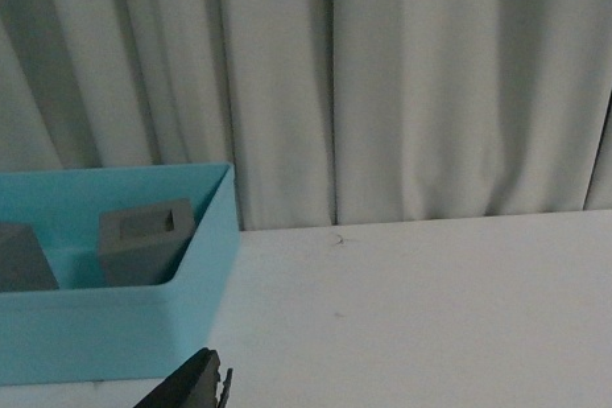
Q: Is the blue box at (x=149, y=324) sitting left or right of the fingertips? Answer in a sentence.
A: In this image, the blue box at (x=149, y=324) sits on the gripper's left.
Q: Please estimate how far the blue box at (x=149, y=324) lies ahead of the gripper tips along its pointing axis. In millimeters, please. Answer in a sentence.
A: Along the tool axis, the blue box at (x=149, y=324) sits beyond the tool tip by 252 mm.
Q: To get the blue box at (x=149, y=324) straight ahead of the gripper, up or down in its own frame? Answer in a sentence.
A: For pointing at the blue box at (x=149, y=324), the required vertical shift in the tool frame is down.
